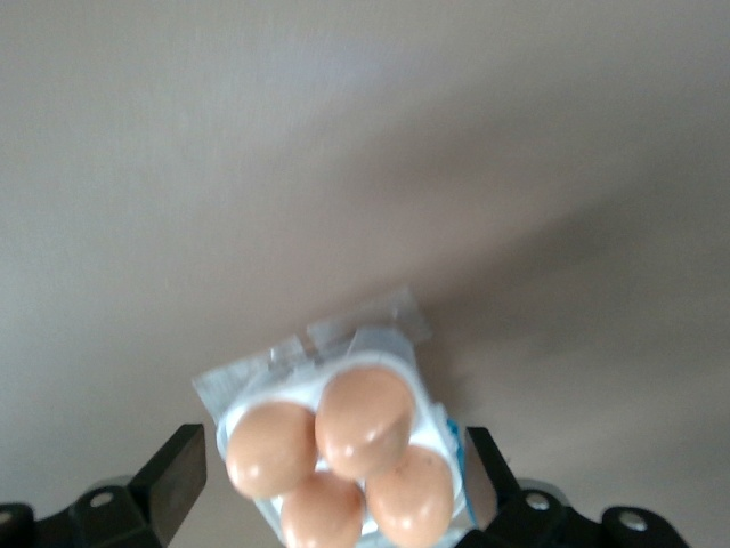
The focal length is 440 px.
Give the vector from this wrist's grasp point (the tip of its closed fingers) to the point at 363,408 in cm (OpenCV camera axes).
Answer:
(0.9, -0.7, 1.2)

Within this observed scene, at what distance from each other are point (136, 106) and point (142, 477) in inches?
6.22

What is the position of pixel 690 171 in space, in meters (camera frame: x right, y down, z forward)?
(0.140, -0.045, 0.189)

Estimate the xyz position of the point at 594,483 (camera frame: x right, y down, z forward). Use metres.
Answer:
(0.126, 0.115, 0.242)

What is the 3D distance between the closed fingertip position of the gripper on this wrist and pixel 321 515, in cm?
4.4

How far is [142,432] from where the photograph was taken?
0.251 metres

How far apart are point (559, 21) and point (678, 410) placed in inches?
7.74

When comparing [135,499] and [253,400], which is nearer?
[135,499]

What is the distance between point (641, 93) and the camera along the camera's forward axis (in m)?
0.181

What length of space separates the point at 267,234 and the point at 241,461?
101 mm

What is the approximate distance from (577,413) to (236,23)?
0.246 m

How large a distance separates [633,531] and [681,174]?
6.30 inches

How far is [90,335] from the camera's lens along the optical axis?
233 mm

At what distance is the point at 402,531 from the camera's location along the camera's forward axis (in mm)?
176

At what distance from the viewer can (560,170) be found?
0.633 feet

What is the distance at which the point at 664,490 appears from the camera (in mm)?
240

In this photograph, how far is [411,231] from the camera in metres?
0.205

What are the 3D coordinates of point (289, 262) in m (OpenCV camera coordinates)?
(-0.038, -0.007, 0.214)

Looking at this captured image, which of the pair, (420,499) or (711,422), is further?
(711,422)

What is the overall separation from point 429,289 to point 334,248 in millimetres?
50

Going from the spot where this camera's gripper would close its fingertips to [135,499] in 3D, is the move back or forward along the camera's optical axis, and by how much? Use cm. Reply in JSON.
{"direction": "back", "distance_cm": 5.3}

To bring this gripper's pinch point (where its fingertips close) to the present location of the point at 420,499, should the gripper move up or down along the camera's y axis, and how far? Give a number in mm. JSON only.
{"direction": "down", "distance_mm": 31}

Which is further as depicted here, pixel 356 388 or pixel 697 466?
pixel 697 466

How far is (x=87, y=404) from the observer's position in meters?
0.247

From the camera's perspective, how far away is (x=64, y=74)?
7.62 inches

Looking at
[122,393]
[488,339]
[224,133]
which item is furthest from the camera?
[122,393]

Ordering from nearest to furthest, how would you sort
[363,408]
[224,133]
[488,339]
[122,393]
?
1. [363,408]
2. [224,133]
3. [488,339]
4. [122,393]
